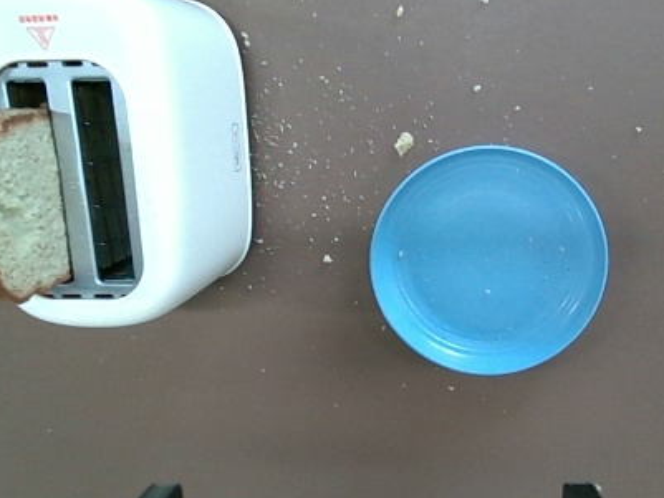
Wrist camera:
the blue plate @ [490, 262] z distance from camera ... 54.1 centimeters
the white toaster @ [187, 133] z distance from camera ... 43.5 centimeters
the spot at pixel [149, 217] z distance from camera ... 42.0 centimeters
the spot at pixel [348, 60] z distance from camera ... 53.1 centimeters
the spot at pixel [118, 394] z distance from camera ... 64.3 centimeters
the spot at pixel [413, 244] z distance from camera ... 54.8 centimeters
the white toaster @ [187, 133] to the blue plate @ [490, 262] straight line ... 26.8 centimeters
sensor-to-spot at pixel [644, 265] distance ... 52.3 centimeters
